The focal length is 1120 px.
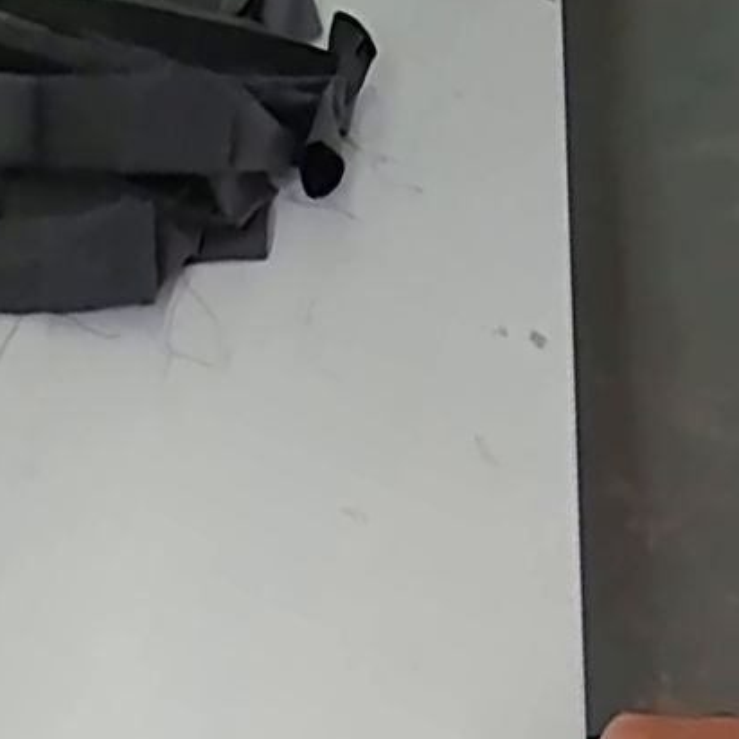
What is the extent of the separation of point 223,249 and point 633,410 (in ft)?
3.156

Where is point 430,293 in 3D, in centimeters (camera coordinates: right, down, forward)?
(2.9, -3.6, 54.1)

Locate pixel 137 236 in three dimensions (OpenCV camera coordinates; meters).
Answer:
(-0.107, -0.061, 0.515)

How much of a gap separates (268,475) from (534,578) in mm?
119

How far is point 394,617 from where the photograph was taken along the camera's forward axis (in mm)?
441

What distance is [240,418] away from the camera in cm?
49.1

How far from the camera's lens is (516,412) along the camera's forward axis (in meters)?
0.501

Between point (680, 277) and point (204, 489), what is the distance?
3.742 ft

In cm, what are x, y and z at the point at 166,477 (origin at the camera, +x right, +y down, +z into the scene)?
(-8.6, 4.6, 47.5)

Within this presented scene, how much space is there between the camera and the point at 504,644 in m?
0.430

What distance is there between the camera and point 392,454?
48.9 cm

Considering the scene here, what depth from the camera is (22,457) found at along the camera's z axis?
0.482 meters

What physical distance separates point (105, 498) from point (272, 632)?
0.093 m

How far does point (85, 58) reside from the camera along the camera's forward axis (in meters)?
0.555

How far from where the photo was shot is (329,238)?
22.11 inches

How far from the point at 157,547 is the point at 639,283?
112.6cm

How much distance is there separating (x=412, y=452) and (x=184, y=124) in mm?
195

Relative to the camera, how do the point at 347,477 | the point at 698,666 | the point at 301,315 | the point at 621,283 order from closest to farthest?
1. the point at 347,477
2. the point at 301,315
3. the point at 698,666
4. the point at 621,283

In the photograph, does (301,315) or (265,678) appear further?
(301,315)

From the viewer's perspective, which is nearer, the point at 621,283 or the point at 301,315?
the point at 301,315

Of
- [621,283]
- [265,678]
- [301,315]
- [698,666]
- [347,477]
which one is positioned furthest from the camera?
[621,283]

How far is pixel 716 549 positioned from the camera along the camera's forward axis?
1.318m
